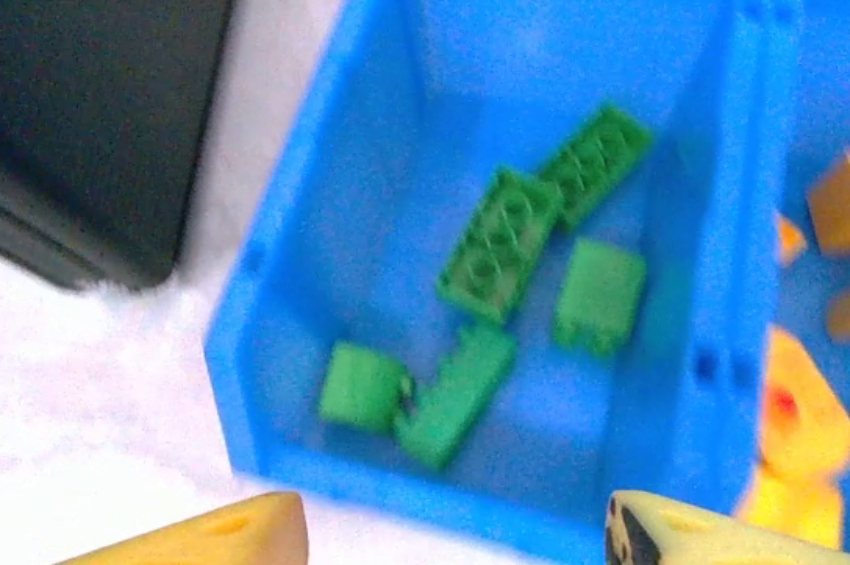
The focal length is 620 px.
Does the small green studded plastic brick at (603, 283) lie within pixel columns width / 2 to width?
yes

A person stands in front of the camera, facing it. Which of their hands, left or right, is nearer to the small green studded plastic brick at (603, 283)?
left

